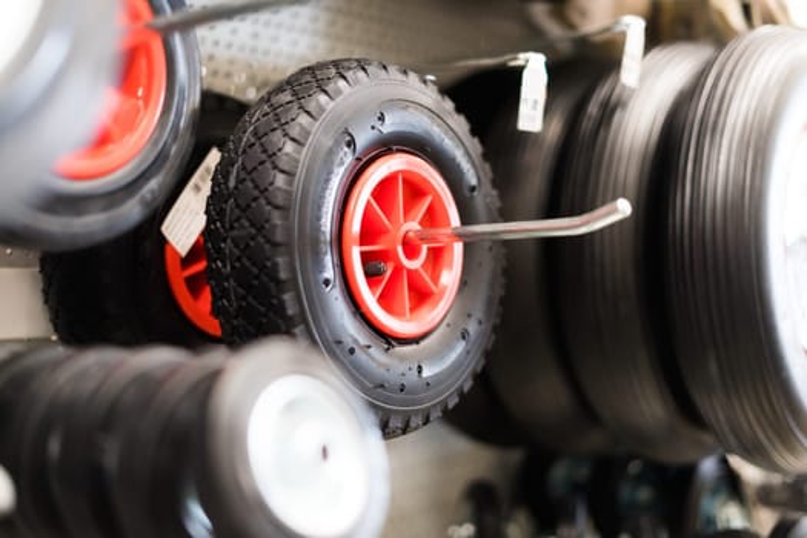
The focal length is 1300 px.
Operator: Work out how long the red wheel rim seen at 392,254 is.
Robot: 14cm
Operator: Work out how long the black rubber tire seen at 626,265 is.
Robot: 33cm
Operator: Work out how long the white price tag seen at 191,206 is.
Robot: 8cm
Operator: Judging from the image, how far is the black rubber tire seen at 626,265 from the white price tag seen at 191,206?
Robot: 35cm
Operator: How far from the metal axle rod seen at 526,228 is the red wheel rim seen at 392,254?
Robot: 10cm
